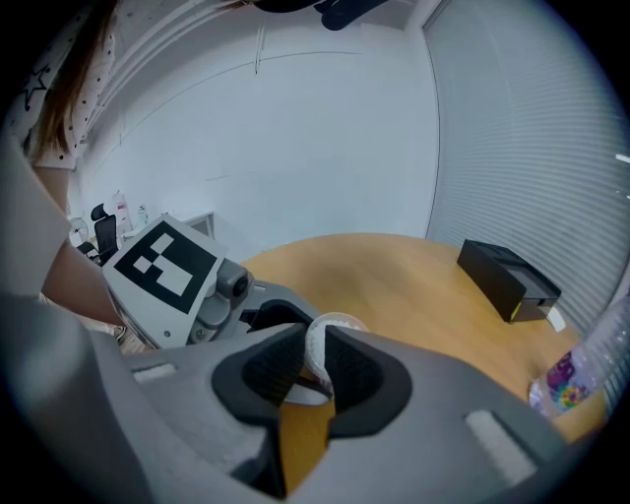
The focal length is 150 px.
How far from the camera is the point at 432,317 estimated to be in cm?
20.5

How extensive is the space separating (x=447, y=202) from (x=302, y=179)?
964mm

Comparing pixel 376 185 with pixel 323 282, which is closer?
pixel 323 282

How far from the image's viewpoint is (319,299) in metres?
0.256

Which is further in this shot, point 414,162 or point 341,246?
point 414,162

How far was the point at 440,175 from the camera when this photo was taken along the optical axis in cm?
76.7

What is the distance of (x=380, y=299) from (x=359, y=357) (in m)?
0.216

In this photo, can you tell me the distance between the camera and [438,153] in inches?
28.50

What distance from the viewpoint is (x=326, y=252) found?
0.415 m

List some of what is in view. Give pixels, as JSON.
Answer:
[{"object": "whitish lid", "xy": [319, 345]}, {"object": "black box", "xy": [506, 279]}]

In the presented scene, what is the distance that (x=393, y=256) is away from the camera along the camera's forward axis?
39.8cm

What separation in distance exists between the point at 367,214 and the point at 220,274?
1.126 m

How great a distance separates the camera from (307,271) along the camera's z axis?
0.333 metres

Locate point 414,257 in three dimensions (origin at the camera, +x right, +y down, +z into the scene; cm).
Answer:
(29.1, 2.2, 39.3)

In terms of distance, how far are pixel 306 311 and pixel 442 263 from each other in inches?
17.08

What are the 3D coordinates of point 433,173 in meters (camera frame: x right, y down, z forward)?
(0.843, -0.550, 0.837)

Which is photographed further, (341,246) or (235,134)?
(235,134)

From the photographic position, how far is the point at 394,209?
104.4 centimetres
